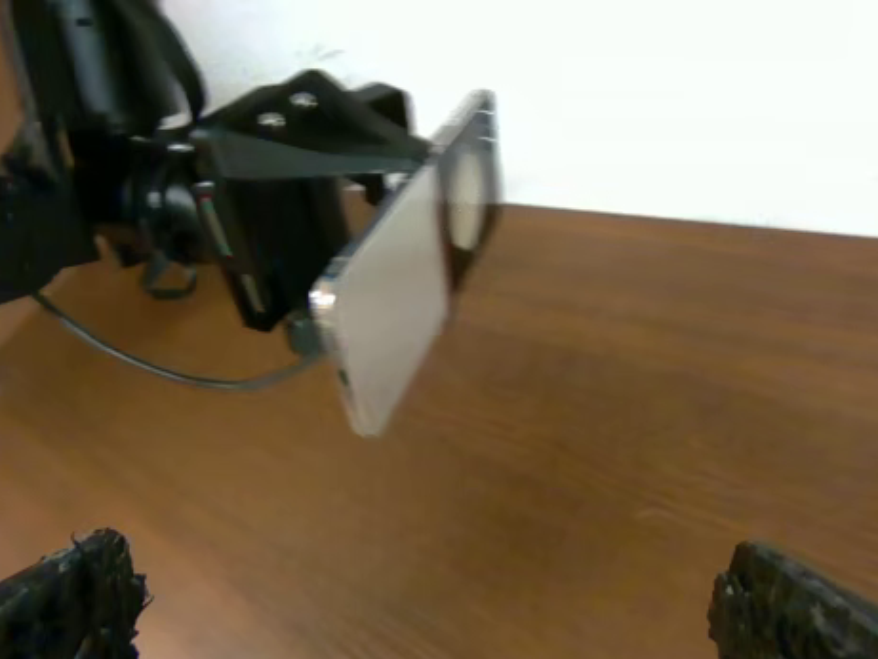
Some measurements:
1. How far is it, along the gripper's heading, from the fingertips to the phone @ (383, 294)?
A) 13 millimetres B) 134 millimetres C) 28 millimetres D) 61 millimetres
B)
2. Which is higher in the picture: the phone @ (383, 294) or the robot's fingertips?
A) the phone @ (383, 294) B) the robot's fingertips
A)
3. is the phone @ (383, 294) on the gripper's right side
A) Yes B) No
B)
